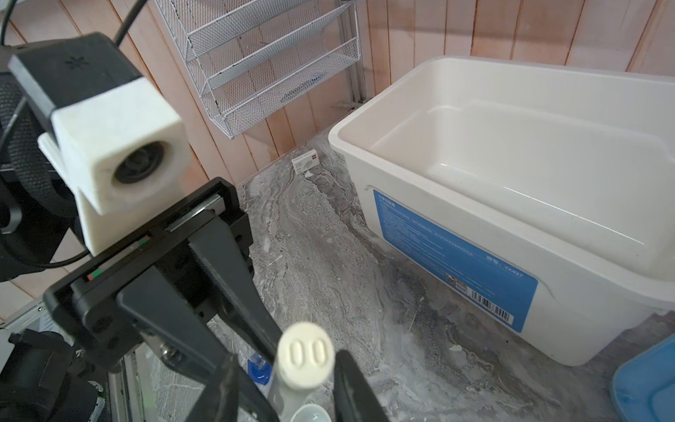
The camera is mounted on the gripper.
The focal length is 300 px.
Of the surface at <295, 185> and the cap at <306, 358>, the one in front from the camera's view is the cap at <306, 358>.
As for the surface at <162, 387> and the surface at <170, 221>, the farther away is the surface at <162, 387>.
The distance from the camera to the surface at <396, 227> comes out to 40.9 cm.
Seen from the camera, the surface at <119, 251> lies at a depth of 12.8 cm.
The Euclidean distance from the surface at <556, 67> to the surface at <170, 221> measures 43.6 cm.
Between the surface at <24, 63> and the surface at <556, 67>, the lens is nearest to the surface at <24, 63>.
The Euclidean distance from the surface at <396, 227> to the cap at <306, 358> measures 33.9 cm.
